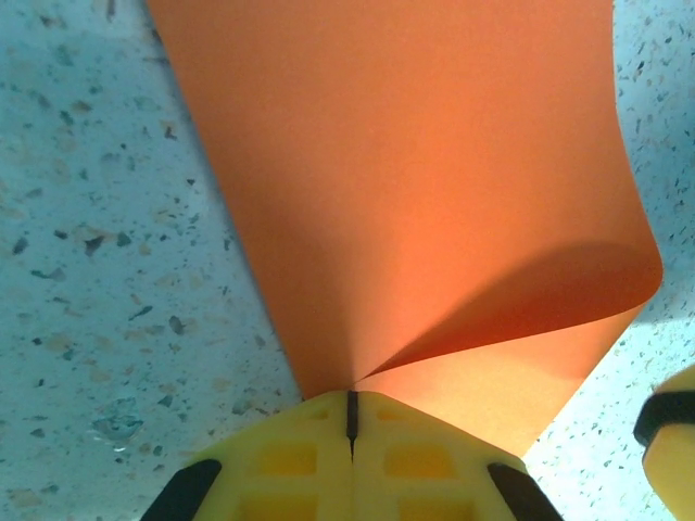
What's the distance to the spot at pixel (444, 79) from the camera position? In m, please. Roughly 0.080 m.
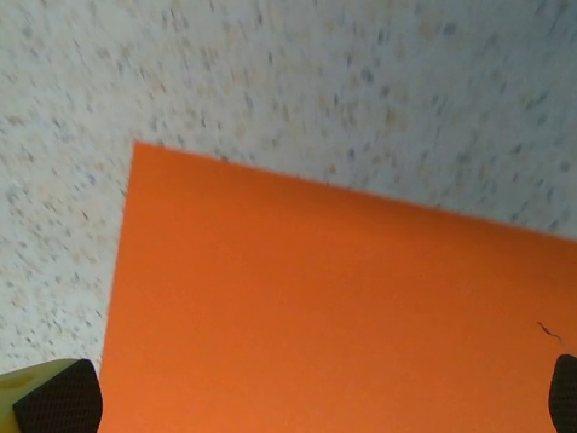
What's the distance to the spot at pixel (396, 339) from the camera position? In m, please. Roughly 0.151 m.
